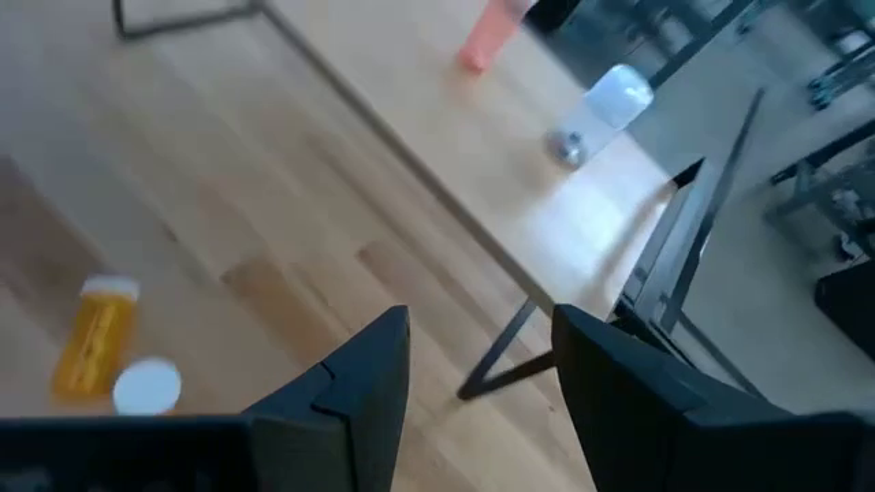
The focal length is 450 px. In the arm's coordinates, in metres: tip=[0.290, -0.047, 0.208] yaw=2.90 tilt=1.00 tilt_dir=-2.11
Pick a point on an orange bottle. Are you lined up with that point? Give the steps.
Orange bottle: at (89, 364)
Going straight down, the gripper lands at: (317, 450)
Gap right in the picture ≈ -0.134 m
Gap up in the picture ≈ 0.033 m
Picture right, in the arm's axes = (cos(yaw), sin(yaw)) = (cos(2.90), sin(2.90)) = (-0.971, 0.239)
Picture up, in the arm's axes = (-sin(yaw), cos(yaw)) = (-0.239, -0.971)
Move = gap right × picture right + gap up × picture up = -0.134 × (-0.971, 0.239) + 0.033 × (-0.239, -0.971) = (0.122, -0.064) m
Goal = tip + move = (0.290, -0.047) + (0.122, -0.064) = (0.412, -0.111) m
Length of the move = √(0.122² + (-0.064)²) = 0.138 m
Lined up (within 0.02 m)? 0.138 ≥ 0.02, so no
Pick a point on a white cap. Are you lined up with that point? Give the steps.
White cap: at (146, 390)
Going straight down, the gripper lands at: (317, 450)
Gap right in the picture ≈ -0.093 m
Gap up in the picture ≈ 0.011 m
Picture right, in the arm's axes = (cos(yaw), sin(yaw)) = (cos(2.90), sin(2.90)) = (-0.971, 0.239)
Picture up, in the arm's axes = (-sin(yaw), cos(yaw)) = (-0.239, -0.971)
Move = gap right × picture right + gap up × picture up = -0.093 × (-0.971, 0.239) + 0.011 × (-0.239, -0.971) = (0.088, -0.033) m
Goal = tip + move = (0.290, -0.047) + (0.088, -0.033) = (0.378, -0.080) m
Length of the move = √(0.088² + (-0.033)²) = 0.094 m
Lined up (within 0.02 m)? 0.094 ≥ 0.02, so no
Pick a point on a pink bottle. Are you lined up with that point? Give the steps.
Pink bottle: at (490, 40)
Going straight down, the gripper lands at: (317, 450)
Gap right in the picture ≈ 0.041 m
Gap up in the picture ≈ 0.225 m
Picture right, in the arm's axes = (cos(yaw), sin(yaw)) = (cos(2.90), sin(2.90)) = (-0.971, 0.239)
Picture up, in the arm's axes = (-sin(yaw), cos(yaw)) = (-0.239, -0.971)
Move = gap right × picture right + gap up × picture up = 0.041 × (-0.971, 0.239) + 0.225 × (-0.239, -0.971) = (-0.094, -0.209) m
Goal = tip + move = (0.290, -0.047) + (-0.094, -0.209) = (0.196, -0.256) m
Length of the move = √((-0.094)² + (-0.209)²) = 0.229 m
Lined up (within 0.02 m)? 0.229 ≥ 0.02, so no
